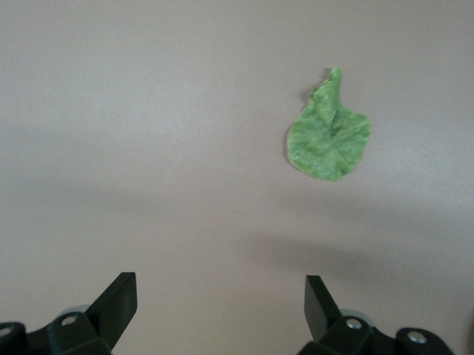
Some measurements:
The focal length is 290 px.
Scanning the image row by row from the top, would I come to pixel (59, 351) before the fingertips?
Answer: No.
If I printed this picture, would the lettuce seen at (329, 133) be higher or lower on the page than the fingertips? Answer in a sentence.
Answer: The lettuce seen at (329, 133) is higher in the picture.
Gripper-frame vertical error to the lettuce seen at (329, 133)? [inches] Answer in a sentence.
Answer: In the tool frame, the vertical correction needed to align with the lettuce seen at (329, 133) is 4.2 in up.
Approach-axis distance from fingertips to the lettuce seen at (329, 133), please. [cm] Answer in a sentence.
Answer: Ignoring sideways offset, the lettuce seen at (329, 133) is ahead of the fingertips along the tool axis by 23.3 cm.
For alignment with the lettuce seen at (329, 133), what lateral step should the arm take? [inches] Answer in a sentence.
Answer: The arm's lateral step to align the jaws with the lettuce seen at (329, 133) is 5.2 in to the right.
